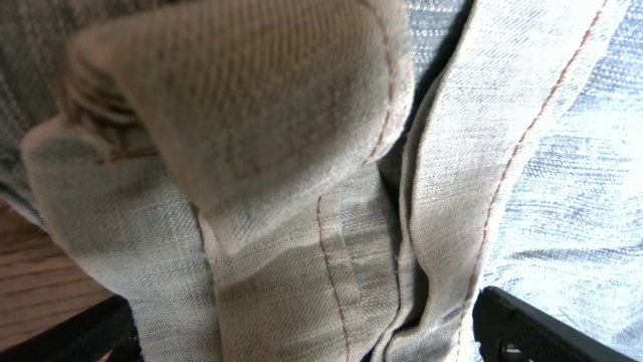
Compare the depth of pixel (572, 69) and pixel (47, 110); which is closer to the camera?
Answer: pixel (47, 110)
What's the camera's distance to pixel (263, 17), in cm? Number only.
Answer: 6.2
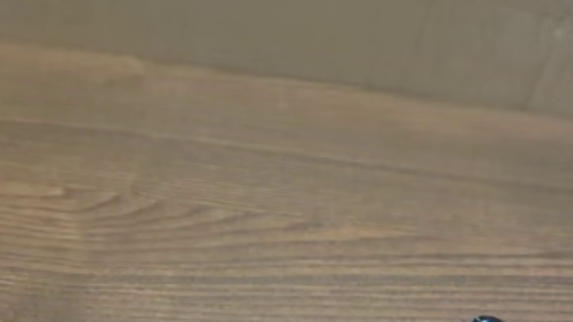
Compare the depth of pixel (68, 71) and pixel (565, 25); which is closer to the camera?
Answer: pixel (68, 71)
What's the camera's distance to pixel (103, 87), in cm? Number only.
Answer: 51.7
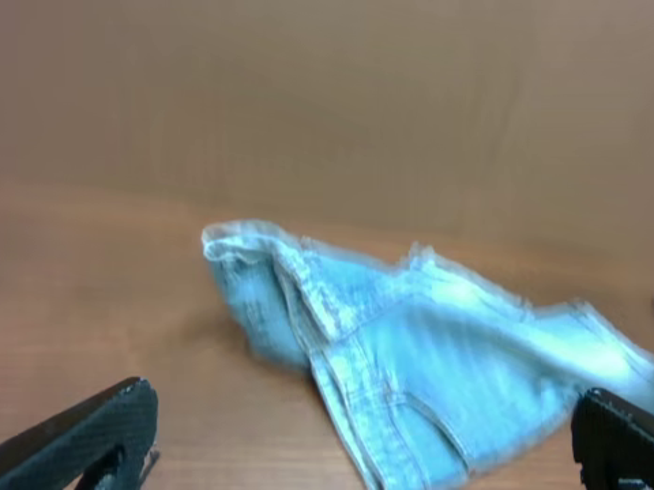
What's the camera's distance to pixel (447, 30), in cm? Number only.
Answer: 56.6
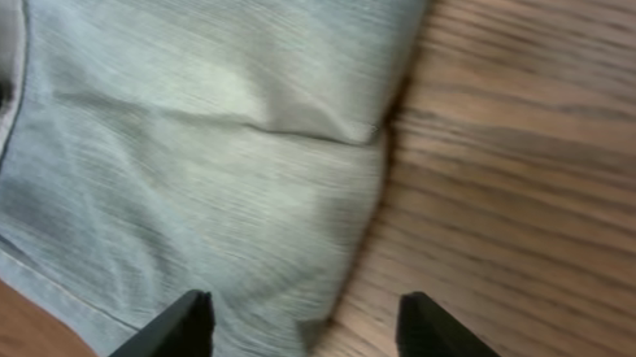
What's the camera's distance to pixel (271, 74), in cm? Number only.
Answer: 16.9
